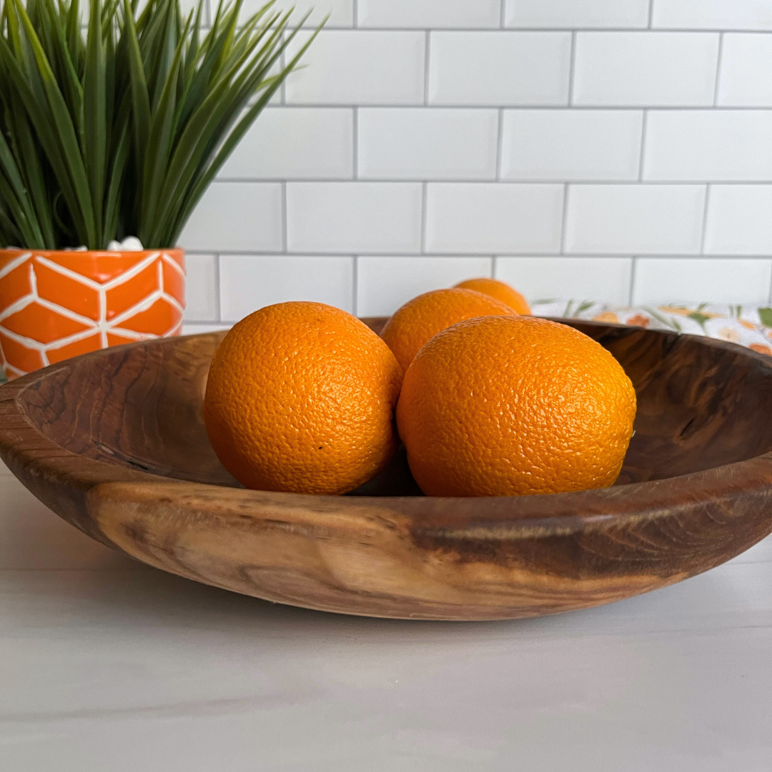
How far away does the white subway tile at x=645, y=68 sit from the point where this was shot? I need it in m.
Its depth is about 1.162 meters.
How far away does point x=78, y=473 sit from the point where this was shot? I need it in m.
Its depth is about 0.527 meters.
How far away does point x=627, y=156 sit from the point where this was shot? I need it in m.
Its depth is about 1.189 meters.
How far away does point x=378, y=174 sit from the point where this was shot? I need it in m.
Its depth is about 1.190 meters.
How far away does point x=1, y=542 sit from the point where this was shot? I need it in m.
Its depth is about 0.631 meters.
